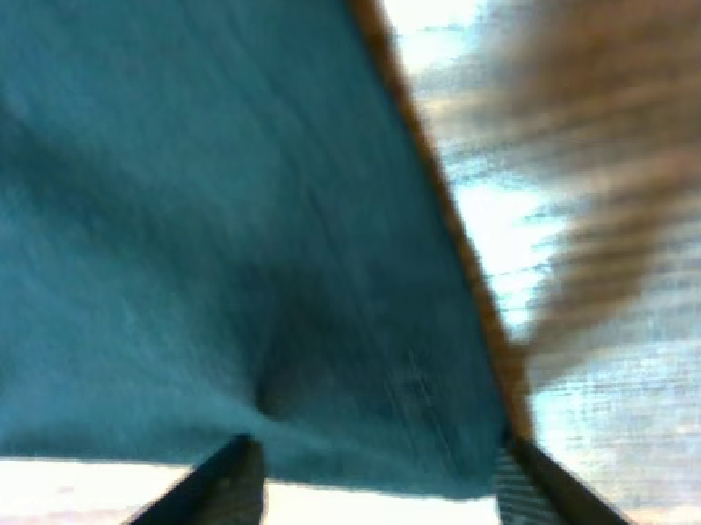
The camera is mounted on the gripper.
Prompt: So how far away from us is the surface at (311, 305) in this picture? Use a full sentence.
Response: From the lens, the surface at (311, 305) is about 9.5 cm away.

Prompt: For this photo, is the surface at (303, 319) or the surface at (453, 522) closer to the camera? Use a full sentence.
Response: Weighing the surface at (303, 319) against the surface at (453, 522) for camera distance, the nearer is the surface at (303, 319).

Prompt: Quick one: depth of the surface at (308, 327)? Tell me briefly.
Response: The depth of the surface at (308, 327) is 9.9 cm.

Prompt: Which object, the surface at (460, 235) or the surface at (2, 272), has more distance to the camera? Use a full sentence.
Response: Given the surface at (460, 235) and the surface at (2, 272), the farther one from the lens is the surface at (2, 272).

